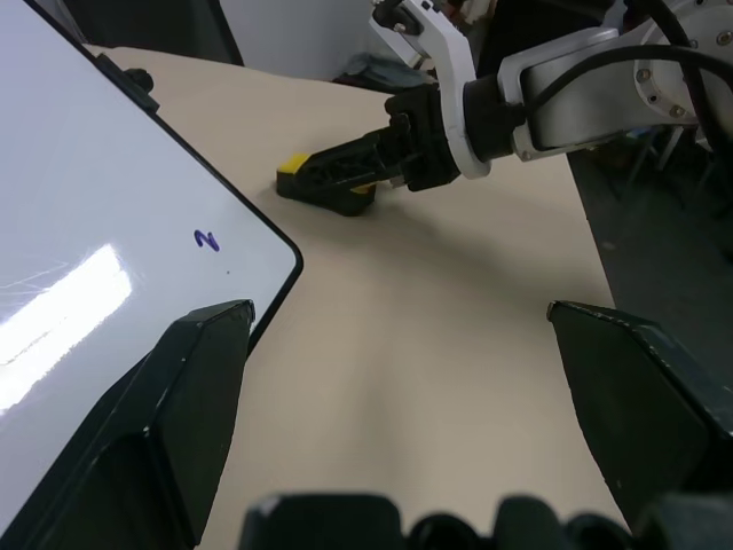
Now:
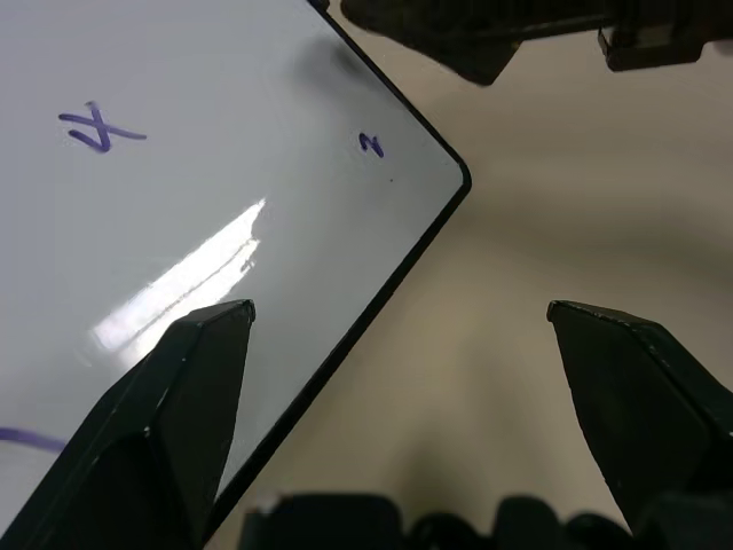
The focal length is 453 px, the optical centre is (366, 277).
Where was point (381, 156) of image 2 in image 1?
[217, 250]
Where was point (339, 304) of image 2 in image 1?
hidden
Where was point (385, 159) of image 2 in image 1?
[220, 252]
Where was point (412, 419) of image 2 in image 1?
[259, 497]
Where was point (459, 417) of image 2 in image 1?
[301, 486]
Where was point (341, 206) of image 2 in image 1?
[180, 305]
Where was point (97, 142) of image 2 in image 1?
out of view
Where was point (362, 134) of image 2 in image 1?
[197, 231]
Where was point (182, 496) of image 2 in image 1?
on the gripper
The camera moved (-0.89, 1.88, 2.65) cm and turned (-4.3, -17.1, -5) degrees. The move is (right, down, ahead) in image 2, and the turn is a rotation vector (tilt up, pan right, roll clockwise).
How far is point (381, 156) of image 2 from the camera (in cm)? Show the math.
In image 1: (217, 250)
Lens distortion: small
Without the rotation = (217, 250) rotated by (4.3, 17.1, 5) degrees = (361, 211)
Shift in y = 211 − 156 = 55 px
Pixels from centre = 211 − 277 = -66 px
Depth = (focal length × move down − pixels from centre × move ahead) / shift = (453 × 1.88 − (-66) × 2.65) / 55 = (851.64 − (-174.9)) / 55 = 1026.54 / 55 = 18.7 cm
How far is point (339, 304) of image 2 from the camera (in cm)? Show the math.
In image 1: hidden, so can't triangulate
Depth ≈ 14.5 cm
